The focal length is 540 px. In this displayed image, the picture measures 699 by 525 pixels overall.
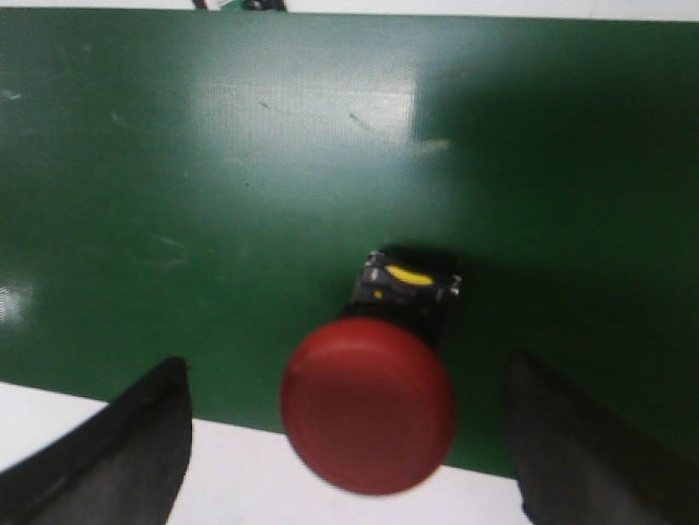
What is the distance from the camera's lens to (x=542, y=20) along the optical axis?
0.160 m

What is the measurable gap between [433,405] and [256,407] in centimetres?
10.2

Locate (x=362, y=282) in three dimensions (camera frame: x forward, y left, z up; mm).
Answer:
(163, -5, -10)

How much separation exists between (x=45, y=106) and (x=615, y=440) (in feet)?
0.693

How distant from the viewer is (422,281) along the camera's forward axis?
15.9cm

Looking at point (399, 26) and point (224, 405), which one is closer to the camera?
point (399, 26)

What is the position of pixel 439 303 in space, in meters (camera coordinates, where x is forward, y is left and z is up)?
(0.159, -0.028, -0.016)

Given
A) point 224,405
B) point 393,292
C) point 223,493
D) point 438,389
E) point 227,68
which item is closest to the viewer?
point 438,389

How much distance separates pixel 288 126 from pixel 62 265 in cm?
10.8

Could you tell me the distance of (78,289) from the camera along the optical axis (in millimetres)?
214

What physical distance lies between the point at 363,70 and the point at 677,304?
12.1 cm

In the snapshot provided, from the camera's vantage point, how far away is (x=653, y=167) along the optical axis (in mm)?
160

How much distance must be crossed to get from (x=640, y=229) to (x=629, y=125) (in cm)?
3.1

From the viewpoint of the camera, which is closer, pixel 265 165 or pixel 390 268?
pixel 390 268

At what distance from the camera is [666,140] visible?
0.158 meters

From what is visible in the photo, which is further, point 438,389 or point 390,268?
point 390,268

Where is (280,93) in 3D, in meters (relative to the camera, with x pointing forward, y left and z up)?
(0.181, 0.022, 0.052)

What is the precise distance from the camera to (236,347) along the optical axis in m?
0.203

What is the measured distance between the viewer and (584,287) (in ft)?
0.560

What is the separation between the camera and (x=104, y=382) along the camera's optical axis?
0.220 m

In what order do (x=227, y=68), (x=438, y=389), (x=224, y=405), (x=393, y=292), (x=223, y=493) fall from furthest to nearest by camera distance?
(x=223, y=493)
(x=224, y=405)
(x=227, y=68)
(x=393, y=292)
(x=438, y=389)

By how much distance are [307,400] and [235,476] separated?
0.197 m

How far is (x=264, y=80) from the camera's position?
0.595ft
